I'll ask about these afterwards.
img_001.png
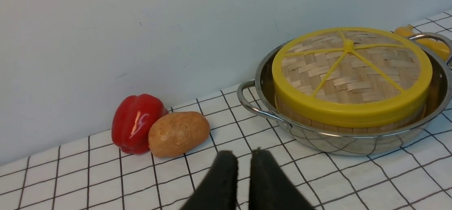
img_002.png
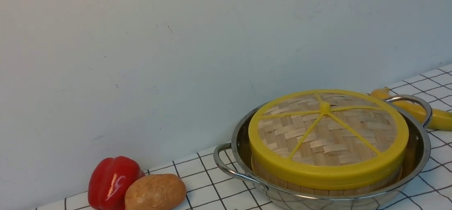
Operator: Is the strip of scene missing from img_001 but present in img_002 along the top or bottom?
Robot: Top
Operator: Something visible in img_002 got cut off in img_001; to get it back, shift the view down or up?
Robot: Up
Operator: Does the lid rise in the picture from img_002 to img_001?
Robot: Yes
